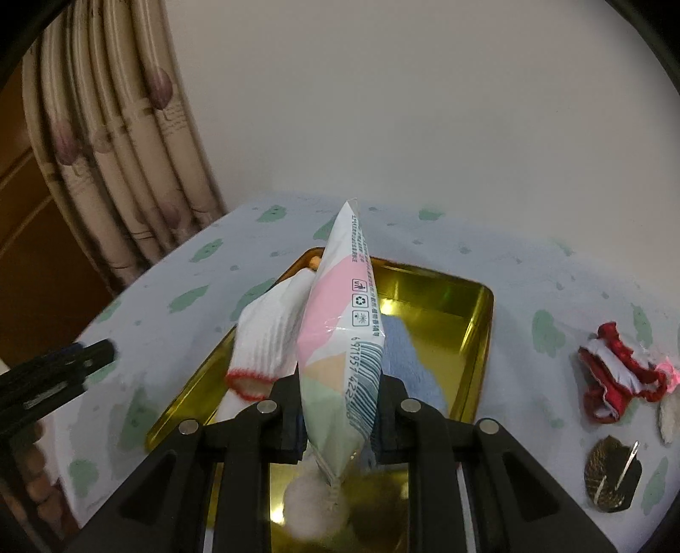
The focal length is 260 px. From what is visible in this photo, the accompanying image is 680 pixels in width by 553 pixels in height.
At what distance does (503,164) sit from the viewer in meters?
0.249

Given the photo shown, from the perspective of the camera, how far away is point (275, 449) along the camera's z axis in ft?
0.204

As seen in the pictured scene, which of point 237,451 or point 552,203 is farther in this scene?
point 552,203

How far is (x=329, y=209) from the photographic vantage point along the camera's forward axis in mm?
405

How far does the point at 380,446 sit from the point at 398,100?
361mm

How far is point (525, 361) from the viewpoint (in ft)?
0.577

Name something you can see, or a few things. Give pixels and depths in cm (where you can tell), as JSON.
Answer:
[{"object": "gold tin tray", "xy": [476, 336]}, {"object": "blue towel", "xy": [408, 362], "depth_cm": 16.7}, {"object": "white glove", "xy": [268, 336], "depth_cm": 14.6}, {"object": "pastel tissue pack", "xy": [336, 332], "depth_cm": 8.2}]

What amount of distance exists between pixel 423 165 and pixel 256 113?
335mm

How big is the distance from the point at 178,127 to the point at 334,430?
748 mm

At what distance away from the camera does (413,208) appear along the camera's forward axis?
1.204 ft

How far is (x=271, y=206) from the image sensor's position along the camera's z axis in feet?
1.486

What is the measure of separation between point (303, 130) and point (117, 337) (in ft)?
1.417

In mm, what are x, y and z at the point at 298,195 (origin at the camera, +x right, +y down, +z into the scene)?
(-77, -174, 468)

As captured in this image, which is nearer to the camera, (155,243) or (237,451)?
(237,451)

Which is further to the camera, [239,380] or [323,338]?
[239,380]

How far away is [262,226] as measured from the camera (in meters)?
0.400

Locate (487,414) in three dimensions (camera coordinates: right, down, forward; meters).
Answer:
(0.109, 0.094, 0.154)

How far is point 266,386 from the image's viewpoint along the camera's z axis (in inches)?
5.56
